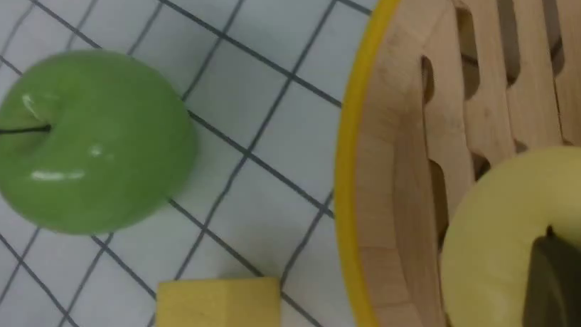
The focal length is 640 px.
the green apple depth (from camera): 0.259 m
object width the green apple: 0.083 m
